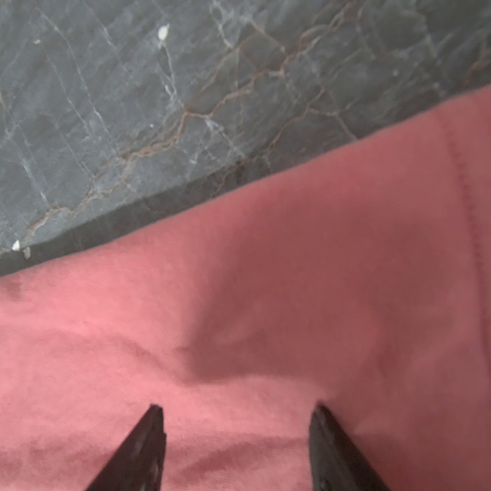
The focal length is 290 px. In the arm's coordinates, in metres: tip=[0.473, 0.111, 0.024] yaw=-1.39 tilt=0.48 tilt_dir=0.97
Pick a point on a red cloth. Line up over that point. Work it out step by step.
Red cloth: at (274, 316)
Spot straight below the gripper: (242, 406)
Offset right in the image ≈ 0.012 m
Offset up in the image ≈ 0.031 m
Image right, in the arm's axes = (cos(yaw), sin(yaw)) = (cos(-1.39), sin(-1.39)) = (0.180, -0.984)
Image up, in the arm's axes = (-sin(yaw), cos(yaw)) = (0.984, 0.180)
Move = offset right * image right + offset up * image up = 0.012 * (0.180, -0.984) + 0.031 * (0.984, 0.180) = (0.033, -0.006) m
New position = tip + move = (0.473, 0.111) + (0.033, -0.006) = (0.506, 0.105) m
Length of the move = sqrt(0.033^2 + (-0.006)^2) = 0.034 m
Lined up to begin with (within 0.02 m)? 0.034 >= 0.02, so no
